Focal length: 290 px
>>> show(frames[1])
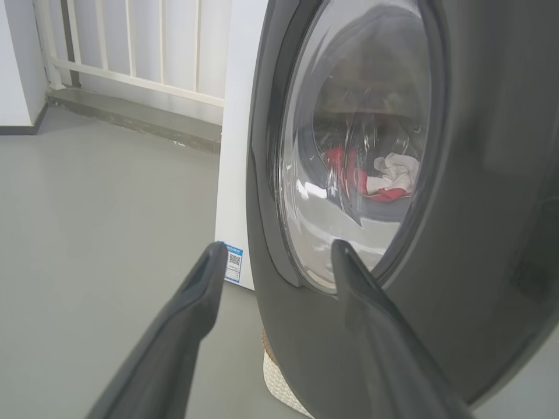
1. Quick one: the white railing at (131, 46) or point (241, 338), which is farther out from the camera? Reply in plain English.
The white railing at (131, 46), I'd say.
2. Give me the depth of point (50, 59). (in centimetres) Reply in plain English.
Roughly 138.0cm.
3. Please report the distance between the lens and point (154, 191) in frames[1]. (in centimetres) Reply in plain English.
It's about 102.6cm away.
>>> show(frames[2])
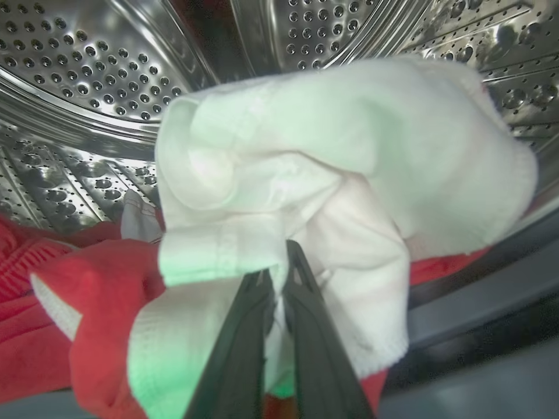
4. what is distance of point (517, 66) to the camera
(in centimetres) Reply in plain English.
Maybe 21.8cm.
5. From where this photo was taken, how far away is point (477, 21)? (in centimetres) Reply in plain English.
Estimated at 23.5cm.
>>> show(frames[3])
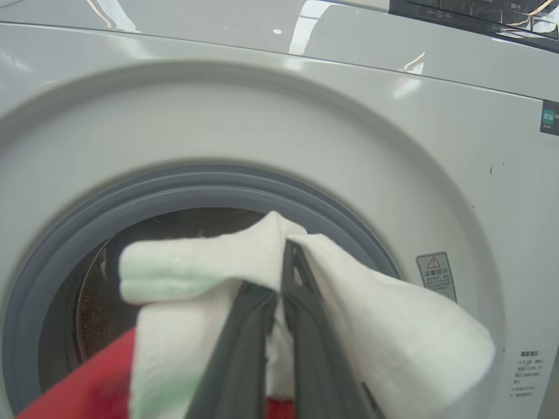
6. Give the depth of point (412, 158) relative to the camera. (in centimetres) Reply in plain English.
Roughly 19.8cm.
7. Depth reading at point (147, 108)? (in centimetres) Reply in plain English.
The camera is 17.0cm from point (147, 108).
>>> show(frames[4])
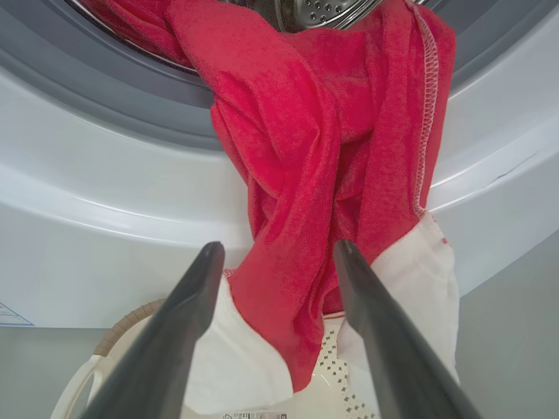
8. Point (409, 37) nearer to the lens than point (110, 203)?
yes
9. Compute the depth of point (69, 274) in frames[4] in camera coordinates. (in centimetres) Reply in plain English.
24.6cm.
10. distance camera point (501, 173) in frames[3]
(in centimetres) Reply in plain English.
It's roughly 20.0cm from the lens.
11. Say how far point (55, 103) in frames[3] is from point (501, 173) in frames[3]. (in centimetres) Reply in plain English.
Approximately 29.2cm.
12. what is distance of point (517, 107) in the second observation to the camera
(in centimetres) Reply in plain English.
I'd say 22.3cm.
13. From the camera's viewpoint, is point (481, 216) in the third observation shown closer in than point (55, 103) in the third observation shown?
no
